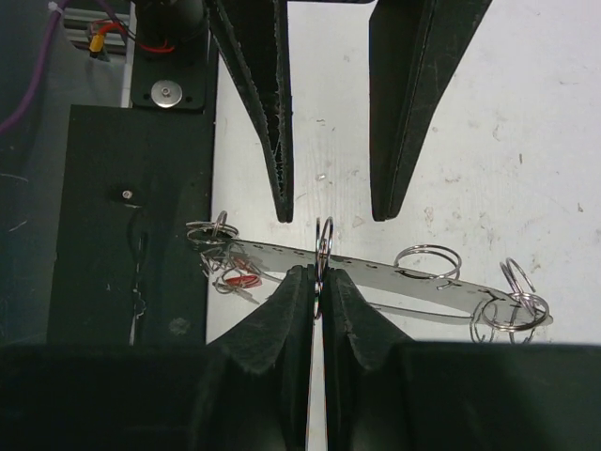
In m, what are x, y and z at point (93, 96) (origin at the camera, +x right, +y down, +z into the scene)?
(-0.200, -0.125, 0.406)

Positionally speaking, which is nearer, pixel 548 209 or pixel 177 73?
pixel 177 73

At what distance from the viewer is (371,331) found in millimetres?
85

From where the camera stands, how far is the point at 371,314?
9.6 cm

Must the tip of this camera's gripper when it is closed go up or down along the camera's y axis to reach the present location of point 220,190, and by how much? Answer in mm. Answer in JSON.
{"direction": "up", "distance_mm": 53}

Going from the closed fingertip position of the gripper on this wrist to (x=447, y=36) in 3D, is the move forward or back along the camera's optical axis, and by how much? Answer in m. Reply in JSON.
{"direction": "back", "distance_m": 0.051}

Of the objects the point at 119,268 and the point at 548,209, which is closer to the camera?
the point at 119,268

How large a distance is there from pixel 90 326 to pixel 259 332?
1.114ft

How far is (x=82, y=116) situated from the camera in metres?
0.398

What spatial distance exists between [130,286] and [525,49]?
52.3cm

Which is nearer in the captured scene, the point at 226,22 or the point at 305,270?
the point at 226,22

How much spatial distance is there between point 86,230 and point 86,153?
7.3 cm

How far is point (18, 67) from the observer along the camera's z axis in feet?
1.315

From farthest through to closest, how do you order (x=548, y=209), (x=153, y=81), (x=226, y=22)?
1. (x=548, y=209)
2. (x=153, y=81)
3. (x=226, y=22)

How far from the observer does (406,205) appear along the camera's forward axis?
43.0cm

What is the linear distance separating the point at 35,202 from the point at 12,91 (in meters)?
0.110

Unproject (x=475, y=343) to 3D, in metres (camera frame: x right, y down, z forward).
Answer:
(0.015, 0.010, 0.034)

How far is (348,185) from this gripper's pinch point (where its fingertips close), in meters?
0.286

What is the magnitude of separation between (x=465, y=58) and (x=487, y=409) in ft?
1.715

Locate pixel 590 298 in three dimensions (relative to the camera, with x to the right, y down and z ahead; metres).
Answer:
(0.330, 0.083, 0.441)

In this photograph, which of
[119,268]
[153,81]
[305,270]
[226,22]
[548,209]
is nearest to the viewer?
[226,22]

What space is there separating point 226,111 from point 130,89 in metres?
0.093

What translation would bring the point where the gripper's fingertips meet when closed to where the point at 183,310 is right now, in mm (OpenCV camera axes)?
(-113, 60, 233)

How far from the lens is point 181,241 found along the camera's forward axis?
1.285 feet

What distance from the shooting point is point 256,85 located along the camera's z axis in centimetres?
10.3

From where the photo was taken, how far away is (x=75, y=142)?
1.291 feet

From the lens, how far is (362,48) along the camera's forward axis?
0.455 meters
